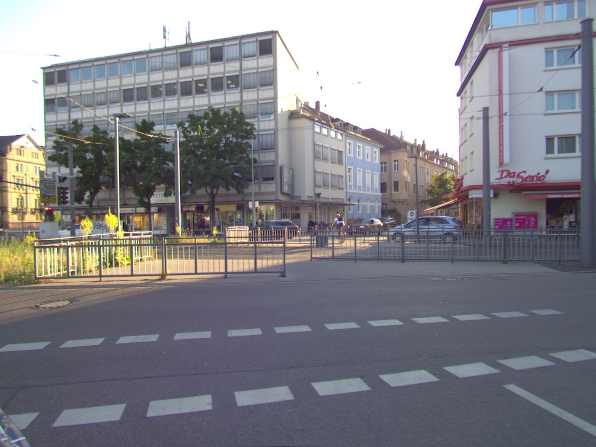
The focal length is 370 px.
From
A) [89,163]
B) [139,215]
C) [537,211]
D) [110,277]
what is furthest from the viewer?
[139,215]

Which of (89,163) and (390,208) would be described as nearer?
(89,163)

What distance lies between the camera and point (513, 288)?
7.33m

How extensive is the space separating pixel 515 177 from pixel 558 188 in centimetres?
357

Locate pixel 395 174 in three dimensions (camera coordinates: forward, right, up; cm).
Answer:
(6475, 1673, 827)

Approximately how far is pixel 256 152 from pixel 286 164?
13.1 feet

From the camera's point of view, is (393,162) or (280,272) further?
(393,162)

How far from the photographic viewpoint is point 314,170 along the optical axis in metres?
42.5

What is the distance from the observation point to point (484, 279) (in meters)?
8.21

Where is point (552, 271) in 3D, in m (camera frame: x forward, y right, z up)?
(9.24, 6.14, -1.13)

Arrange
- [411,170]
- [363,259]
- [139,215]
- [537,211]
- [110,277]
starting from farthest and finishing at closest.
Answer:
[411,170] > [139,215] > [537,211] > [363,259] > [110,277]

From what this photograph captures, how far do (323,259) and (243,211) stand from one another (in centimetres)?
2639

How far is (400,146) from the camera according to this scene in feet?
223

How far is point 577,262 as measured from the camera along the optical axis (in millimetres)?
10758

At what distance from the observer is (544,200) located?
997 inches

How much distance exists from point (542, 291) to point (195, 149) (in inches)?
1161

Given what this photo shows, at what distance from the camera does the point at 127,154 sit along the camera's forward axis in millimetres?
34834

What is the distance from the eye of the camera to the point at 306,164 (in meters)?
41.4

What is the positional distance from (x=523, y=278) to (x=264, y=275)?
575 centimetres

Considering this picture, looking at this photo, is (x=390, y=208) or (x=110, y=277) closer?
(x=110, y=277)

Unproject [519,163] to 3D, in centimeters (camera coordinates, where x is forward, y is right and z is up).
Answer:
(2566, 1489, 392)

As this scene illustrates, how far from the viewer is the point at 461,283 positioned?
25.4ft

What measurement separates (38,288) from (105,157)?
3502cm
